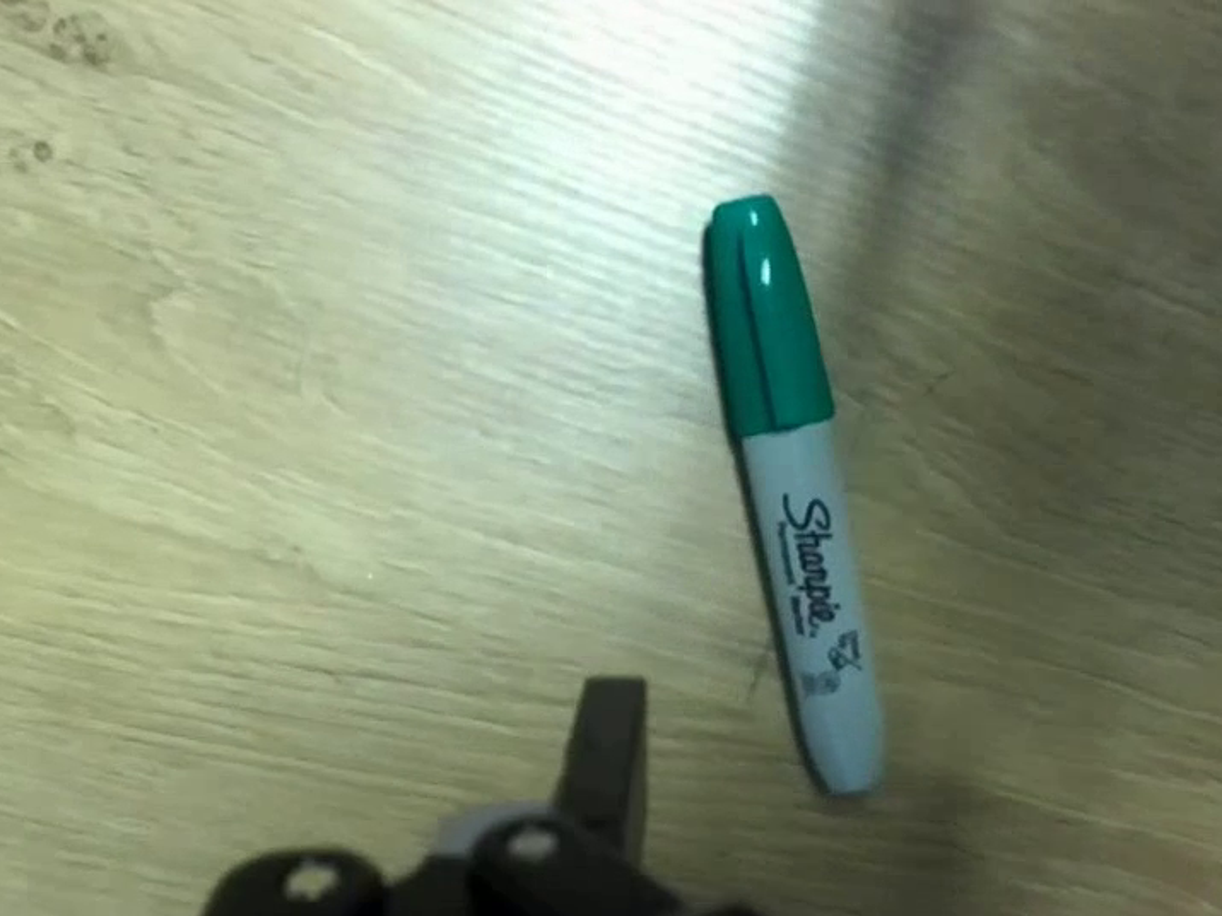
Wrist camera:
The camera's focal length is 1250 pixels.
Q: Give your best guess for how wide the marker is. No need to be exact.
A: 23 millimetres.
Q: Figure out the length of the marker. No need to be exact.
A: 141 millimetres.
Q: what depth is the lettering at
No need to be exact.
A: 292 millimetres.
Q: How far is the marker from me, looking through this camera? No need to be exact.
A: 290 millimetres.
